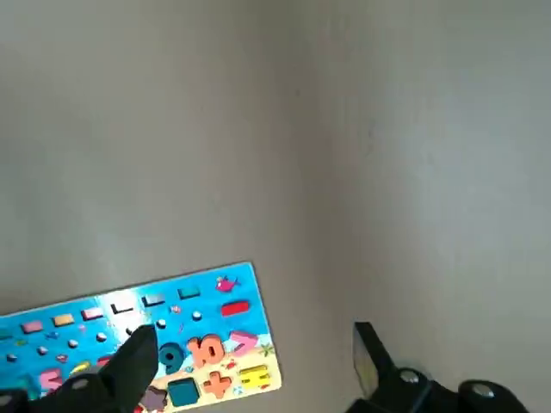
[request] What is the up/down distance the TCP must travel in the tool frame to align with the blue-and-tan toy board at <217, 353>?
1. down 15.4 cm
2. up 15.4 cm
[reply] 1
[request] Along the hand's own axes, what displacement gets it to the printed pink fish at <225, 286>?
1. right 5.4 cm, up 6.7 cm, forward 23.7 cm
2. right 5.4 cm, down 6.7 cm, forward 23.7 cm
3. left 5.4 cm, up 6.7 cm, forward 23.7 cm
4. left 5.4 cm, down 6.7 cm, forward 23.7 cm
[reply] 4
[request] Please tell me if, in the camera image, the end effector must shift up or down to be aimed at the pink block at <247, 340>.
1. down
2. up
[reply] 1
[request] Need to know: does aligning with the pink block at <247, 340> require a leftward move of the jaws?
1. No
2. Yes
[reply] 2
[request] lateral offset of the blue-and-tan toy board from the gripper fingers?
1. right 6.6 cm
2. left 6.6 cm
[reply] 2
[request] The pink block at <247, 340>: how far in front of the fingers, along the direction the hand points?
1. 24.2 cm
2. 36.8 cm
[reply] 1
